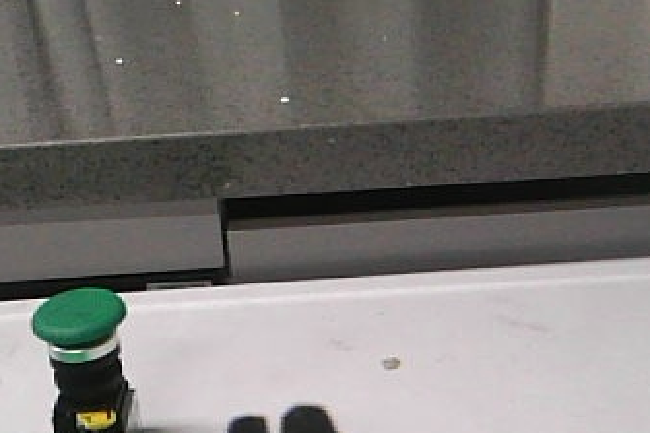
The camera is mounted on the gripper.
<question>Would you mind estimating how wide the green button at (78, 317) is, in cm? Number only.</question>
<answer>3.7</answer>
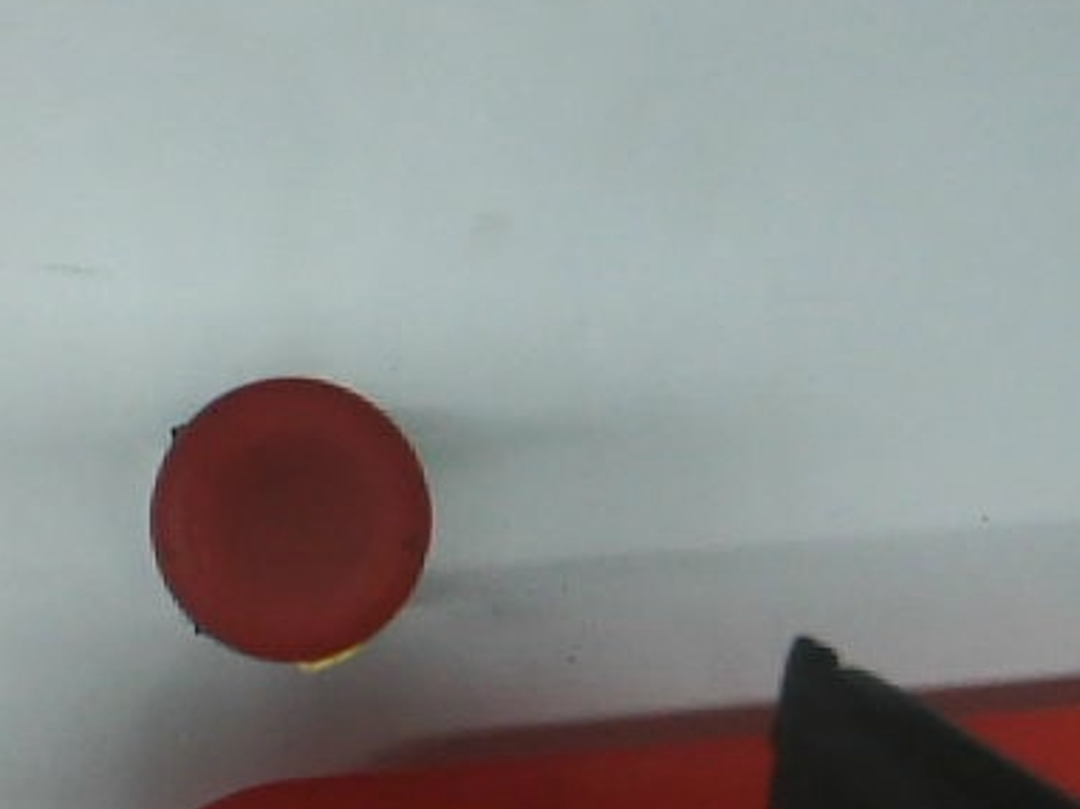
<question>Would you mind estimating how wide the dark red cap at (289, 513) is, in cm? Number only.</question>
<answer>3.9</answer>
